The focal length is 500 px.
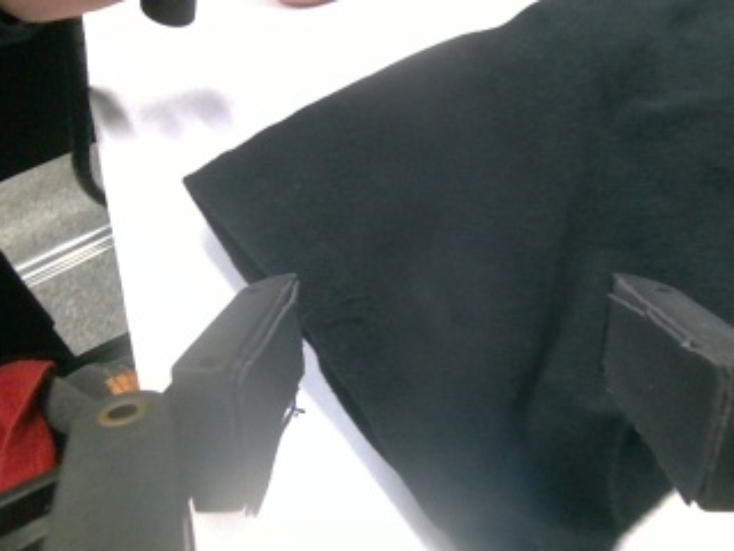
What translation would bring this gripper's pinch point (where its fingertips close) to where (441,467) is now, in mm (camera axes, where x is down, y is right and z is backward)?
(46, 2, -22)

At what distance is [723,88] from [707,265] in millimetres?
89

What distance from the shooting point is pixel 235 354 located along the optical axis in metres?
0.07

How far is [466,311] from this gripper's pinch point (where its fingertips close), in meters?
0.05

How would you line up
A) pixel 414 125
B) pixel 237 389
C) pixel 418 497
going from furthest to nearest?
pixel 414 125 → pixel 418 497 → pixel 237 389

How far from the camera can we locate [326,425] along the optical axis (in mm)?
150

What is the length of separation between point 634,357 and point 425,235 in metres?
0.10

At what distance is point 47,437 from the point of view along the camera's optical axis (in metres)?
0.27

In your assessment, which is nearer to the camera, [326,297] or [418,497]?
[418,497]

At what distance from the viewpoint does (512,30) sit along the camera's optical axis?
0.724 ft

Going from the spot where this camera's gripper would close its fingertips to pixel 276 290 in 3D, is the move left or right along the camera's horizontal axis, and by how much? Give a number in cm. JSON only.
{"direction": "left", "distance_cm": 3.5}

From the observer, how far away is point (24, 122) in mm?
1264

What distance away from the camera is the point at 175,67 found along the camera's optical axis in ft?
0.98

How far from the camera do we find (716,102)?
0.617ft

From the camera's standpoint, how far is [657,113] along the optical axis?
0.19 meters

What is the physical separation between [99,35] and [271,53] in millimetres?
134

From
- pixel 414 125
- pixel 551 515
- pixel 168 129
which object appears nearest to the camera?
pixel 551 515

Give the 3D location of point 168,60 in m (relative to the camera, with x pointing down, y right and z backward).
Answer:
(-0.127, -0.117, -0.305)

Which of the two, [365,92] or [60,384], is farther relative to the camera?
[60,384]

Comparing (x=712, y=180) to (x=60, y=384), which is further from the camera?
(x=60, y=384)

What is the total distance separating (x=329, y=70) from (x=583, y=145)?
0.15 meters

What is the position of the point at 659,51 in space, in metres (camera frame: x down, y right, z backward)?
(-0.099, 0.129, -0.208)

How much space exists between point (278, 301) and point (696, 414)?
0.07 m

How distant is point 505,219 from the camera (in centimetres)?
17.5

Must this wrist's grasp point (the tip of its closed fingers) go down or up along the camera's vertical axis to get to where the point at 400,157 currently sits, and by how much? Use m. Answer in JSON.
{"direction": "up", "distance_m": 0.053}

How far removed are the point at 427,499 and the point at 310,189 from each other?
11.4 centimetres

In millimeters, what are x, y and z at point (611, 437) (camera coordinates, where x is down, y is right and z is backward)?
(34, 52, -101)
